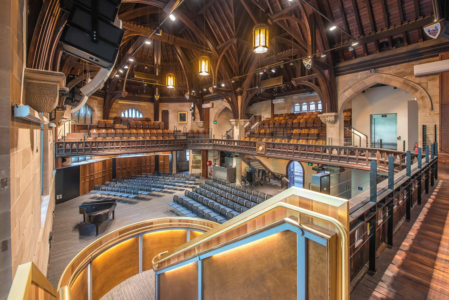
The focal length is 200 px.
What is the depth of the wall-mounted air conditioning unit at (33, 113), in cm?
191.8
